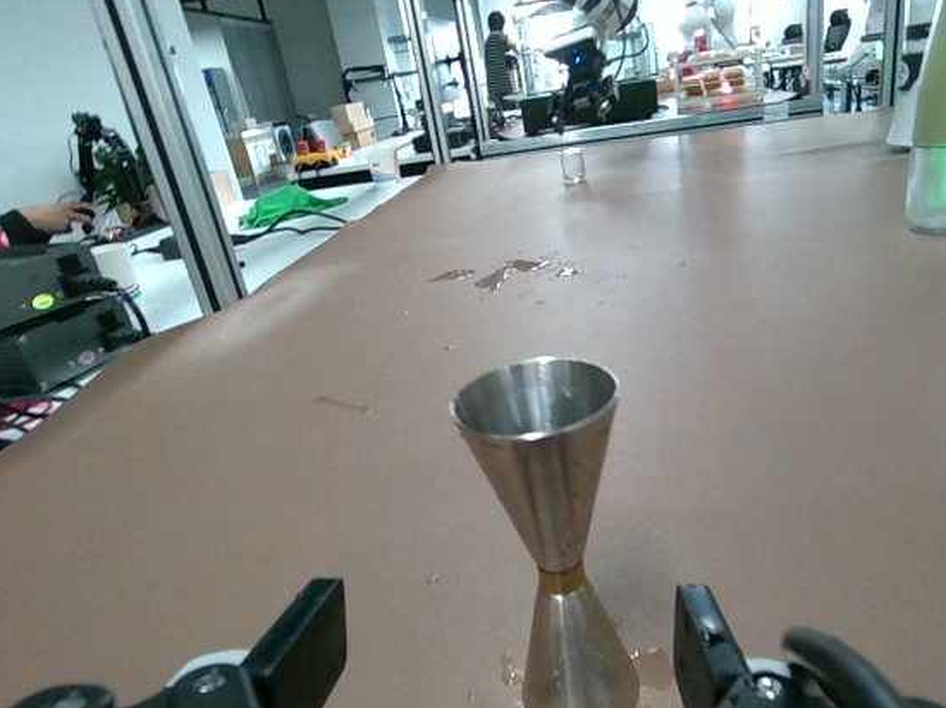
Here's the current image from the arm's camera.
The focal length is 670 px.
gripper-frame vertical shift to the grey metal jigger at 535,418	45 mm up
the grey metal jigger at 535,418 L-R distance from jaws	6 mm right
